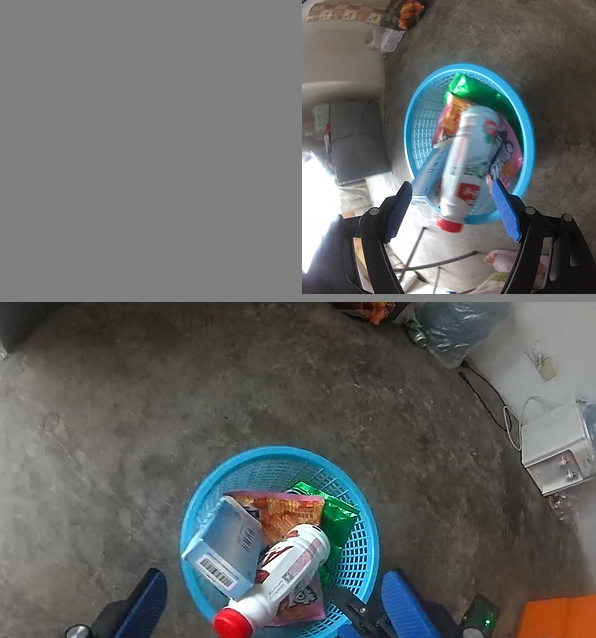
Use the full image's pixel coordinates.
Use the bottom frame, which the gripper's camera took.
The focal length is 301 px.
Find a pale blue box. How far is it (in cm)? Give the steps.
Location: (224, 550)
Endpoints: (203, 528), (257, 567)
Span in the image = sqrt((257 - 203)^2 + (567 - 528)^2) = 67 px
Physical span: about 7.6 cm
Depth = focal length * physical span / span in the image = 301 * 7.6 / 67 = 34.1 cm
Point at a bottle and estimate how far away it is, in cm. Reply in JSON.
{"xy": [283, 576], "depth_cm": 33.6}
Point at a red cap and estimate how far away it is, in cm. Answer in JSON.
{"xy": [232, 626], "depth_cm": 27.6}
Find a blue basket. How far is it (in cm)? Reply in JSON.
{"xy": [192, 503], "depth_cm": 32.4}
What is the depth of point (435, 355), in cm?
91.8
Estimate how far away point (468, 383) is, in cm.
96.9
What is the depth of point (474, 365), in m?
1.038
